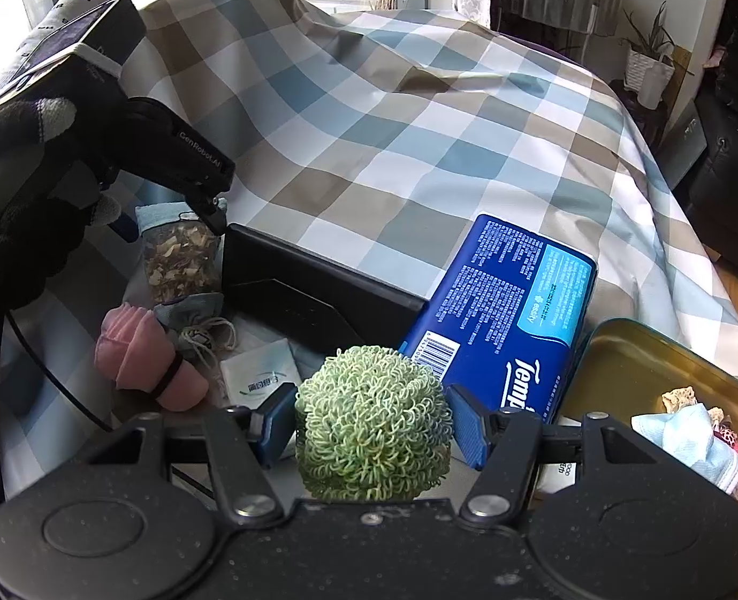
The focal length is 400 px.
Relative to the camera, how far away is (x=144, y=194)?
0.321 metres

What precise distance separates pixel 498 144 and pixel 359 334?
30.0cm

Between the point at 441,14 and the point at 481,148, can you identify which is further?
the point at 441,14

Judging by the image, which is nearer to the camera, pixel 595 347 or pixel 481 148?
pixel 595 347

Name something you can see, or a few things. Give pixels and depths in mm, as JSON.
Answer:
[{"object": "black box", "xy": [310, 283], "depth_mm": 269}, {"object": "gold tin", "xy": [631, 369], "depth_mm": 261}, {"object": "pink rolled cloth", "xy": [145, 358], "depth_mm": 237}, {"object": "blue tissue pack", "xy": [502, 316], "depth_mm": 229}, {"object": "white packet", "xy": [262, 369], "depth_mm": 255}, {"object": "light-blue cloth", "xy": [685, 433], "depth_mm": 180}]

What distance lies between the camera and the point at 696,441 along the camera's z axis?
16.9 cm

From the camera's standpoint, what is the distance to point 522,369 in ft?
0.685

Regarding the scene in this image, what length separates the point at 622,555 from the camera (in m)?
0.039

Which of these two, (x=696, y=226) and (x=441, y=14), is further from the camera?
(x=696, y=226)

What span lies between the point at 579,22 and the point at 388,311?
0.852 meters

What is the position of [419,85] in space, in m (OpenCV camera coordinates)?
(0.069, -0.297, 0.495)

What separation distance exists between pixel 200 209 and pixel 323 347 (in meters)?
0.128

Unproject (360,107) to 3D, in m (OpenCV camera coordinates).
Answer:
(-0.011, -0.252, 0.480)

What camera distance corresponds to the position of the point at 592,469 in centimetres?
6.3

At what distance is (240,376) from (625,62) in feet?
3.995

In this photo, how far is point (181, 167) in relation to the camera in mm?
203

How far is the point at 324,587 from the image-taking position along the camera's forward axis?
0.041m

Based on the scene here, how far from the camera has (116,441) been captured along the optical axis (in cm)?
7.2
